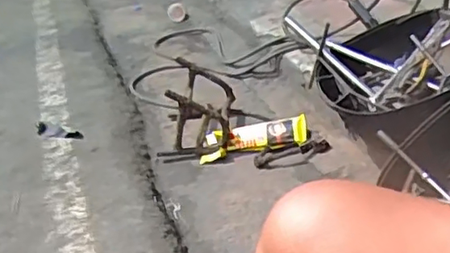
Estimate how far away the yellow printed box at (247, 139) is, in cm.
160.0
